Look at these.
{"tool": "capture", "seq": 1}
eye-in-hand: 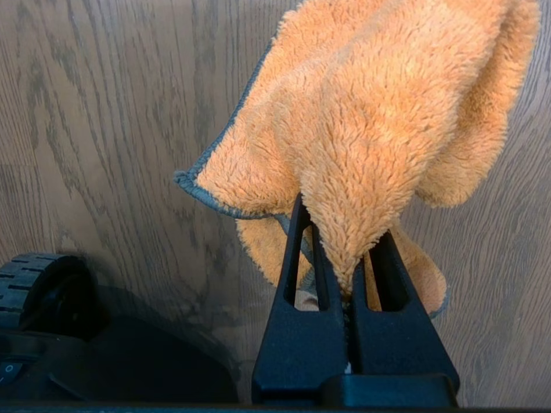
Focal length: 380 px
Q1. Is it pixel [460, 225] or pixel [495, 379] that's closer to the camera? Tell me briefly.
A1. Pixel [460, 225] is the nearer one.

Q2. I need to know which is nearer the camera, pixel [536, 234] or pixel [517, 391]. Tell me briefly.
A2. Pixel [536, 234] is closer to the camera.

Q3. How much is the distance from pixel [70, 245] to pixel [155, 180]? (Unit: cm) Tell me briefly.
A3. About 16.1 centimeters apart.

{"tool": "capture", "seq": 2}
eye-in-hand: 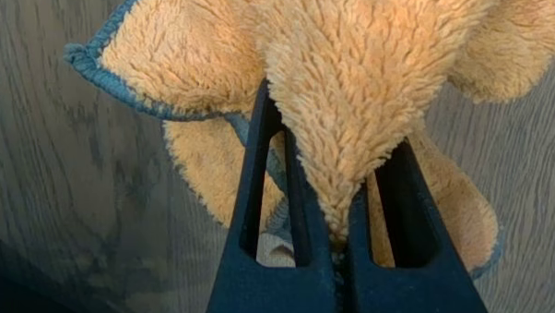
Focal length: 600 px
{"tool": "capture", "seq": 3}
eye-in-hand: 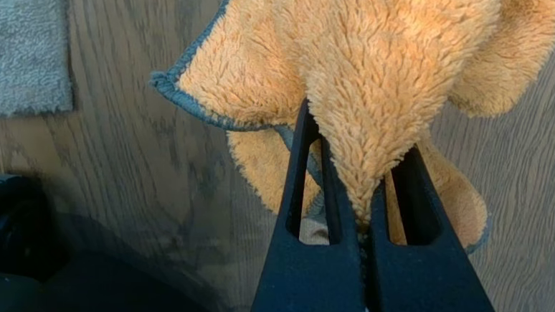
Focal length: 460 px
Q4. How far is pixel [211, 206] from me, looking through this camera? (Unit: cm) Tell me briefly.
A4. Roughly 52.1 centimeters from the viewpoint.

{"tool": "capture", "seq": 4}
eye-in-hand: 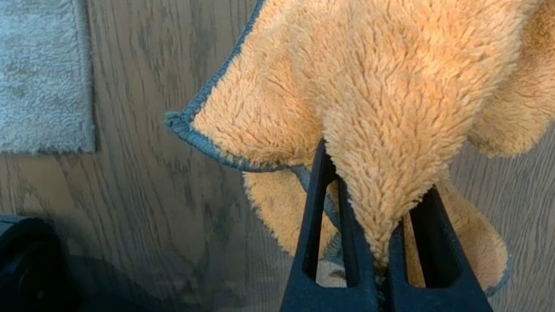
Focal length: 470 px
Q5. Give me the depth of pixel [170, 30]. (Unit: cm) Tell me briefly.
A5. Looks like 43.6 centimeters.

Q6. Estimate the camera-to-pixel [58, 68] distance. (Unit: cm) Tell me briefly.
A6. 44.8 centimeters or so.

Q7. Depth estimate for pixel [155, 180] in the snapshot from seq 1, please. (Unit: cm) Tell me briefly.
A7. Maybe 46.9 centimeters.

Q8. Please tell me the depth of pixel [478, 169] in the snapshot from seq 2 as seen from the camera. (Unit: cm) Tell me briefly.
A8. Estimated at 48.2 centimeters.

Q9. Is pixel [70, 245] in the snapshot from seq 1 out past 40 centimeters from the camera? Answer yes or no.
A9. yes

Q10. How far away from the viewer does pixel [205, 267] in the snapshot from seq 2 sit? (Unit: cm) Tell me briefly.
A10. Depth: 53.4 centimeters.

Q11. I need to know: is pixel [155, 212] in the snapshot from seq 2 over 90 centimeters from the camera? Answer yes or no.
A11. no

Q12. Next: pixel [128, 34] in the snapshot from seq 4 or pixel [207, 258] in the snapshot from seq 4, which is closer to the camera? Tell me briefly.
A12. That would be pixel [128, 34] in the snapshot from seq 4.

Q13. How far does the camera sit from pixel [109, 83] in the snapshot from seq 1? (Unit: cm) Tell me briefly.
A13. Pixel [109, 83] in the snapshot from seq 1 sits about 42.9 centimeters away.

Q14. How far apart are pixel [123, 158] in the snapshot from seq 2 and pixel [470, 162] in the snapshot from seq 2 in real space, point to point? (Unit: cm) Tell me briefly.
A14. roughly 28.2 centimeters

